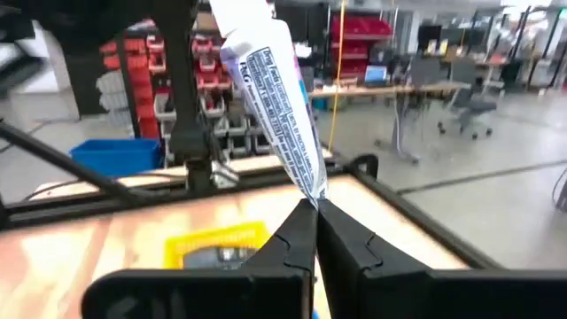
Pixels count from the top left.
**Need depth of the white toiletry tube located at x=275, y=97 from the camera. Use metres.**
The white toiletry tube located at x=275, y=97 sits about 0.099 metres away.

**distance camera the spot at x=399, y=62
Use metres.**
Approximately 3.019 metres.

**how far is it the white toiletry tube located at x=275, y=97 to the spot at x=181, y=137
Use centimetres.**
approx 49.7 centimetres

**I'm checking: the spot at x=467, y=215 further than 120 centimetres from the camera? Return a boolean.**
True

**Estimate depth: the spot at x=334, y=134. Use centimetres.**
It's about 375.7 centimetres away.

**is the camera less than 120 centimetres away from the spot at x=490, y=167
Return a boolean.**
False

